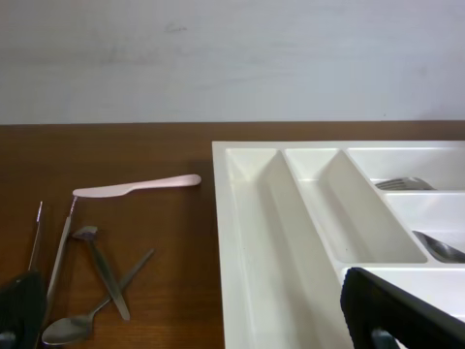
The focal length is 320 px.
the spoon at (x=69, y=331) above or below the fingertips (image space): below
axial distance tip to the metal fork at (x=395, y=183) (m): 0.311
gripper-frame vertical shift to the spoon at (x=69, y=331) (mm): 157 down
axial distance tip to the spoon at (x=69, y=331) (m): 0.104
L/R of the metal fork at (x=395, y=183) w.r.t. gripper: right
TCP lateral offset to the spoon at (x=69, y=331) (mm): 105 left
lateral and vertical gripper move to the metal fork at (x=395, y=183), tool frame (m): 0.274 right; 0.127 down
